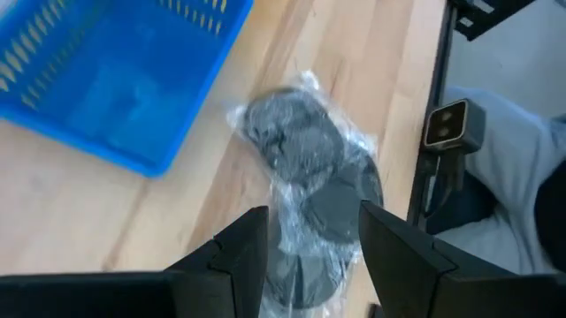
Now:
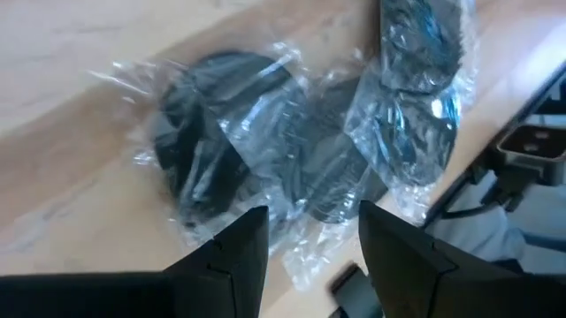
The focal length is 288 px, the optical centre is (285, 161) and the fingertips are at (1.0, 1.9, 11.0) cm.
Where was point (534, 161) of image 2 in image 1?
[453, 142]
